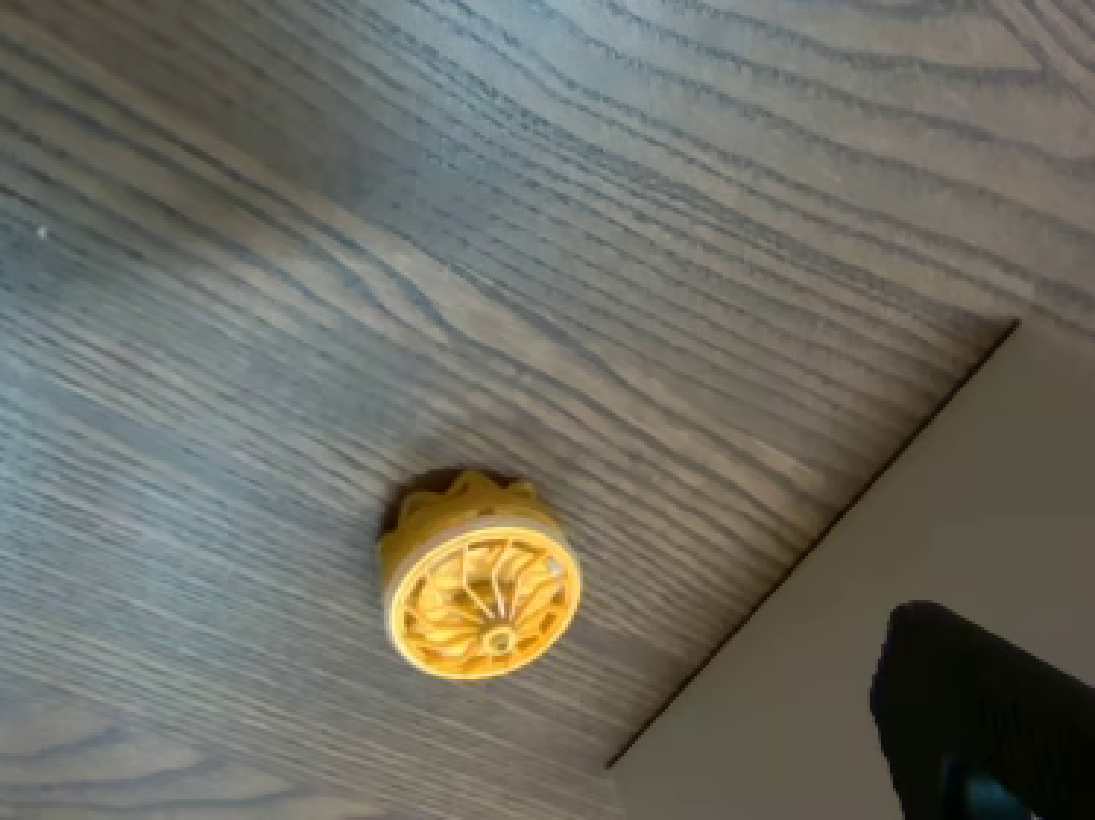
Question: Would you mind estimating how wide the yellow wheel at [478, 554] is?
Answer: Best guess: 5 cm.

